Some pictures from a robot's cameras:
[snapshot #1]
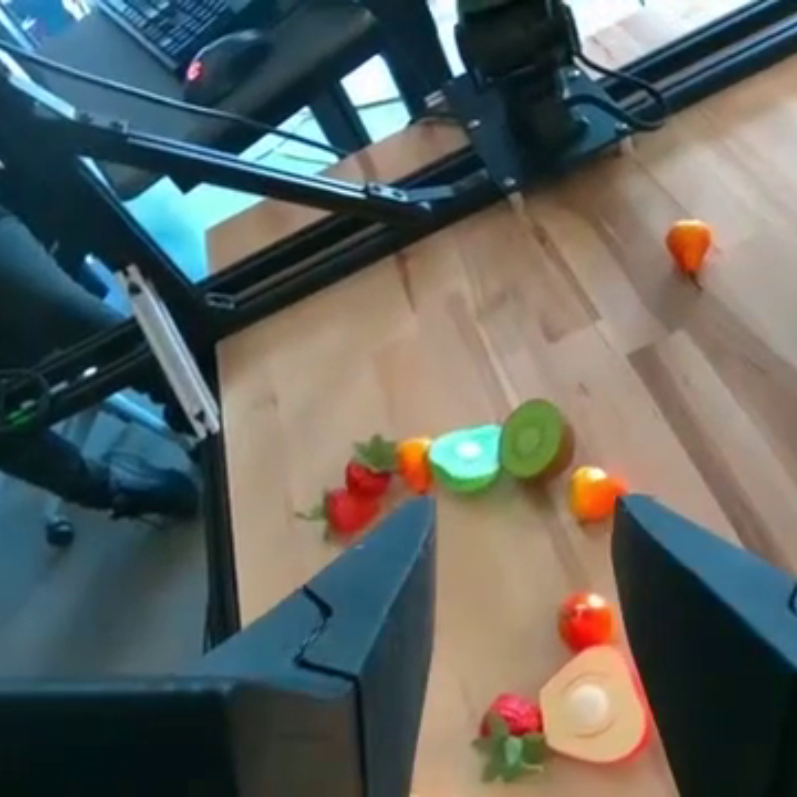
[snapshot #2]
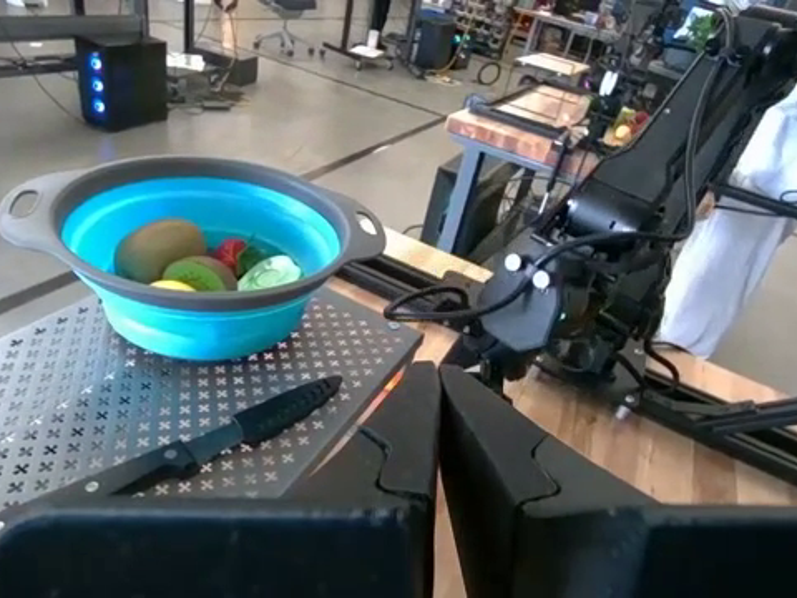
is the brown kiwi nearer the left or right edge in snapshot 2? left
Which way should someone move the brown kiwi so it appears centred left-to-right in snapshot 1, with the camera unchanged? left
